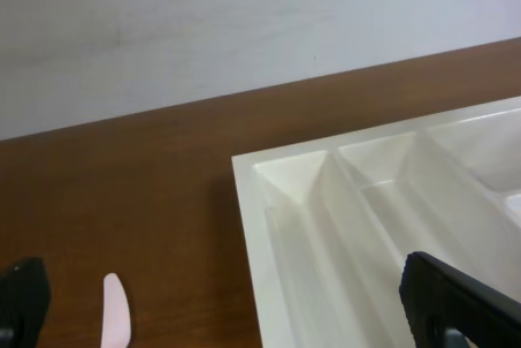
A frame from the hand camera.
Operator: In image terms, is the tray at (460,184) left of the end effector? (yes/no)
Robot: No
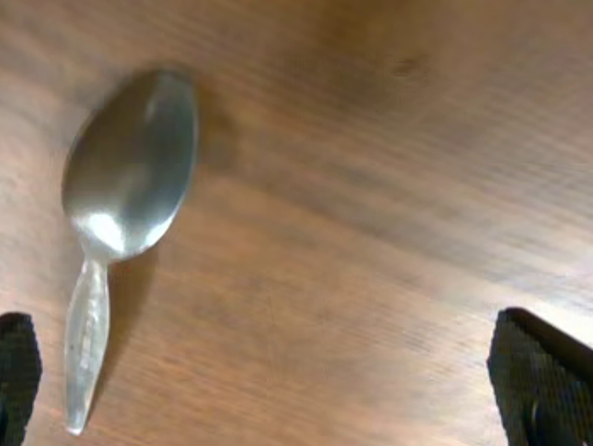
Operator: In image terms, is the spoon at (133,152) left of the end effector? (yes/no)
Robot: Yes
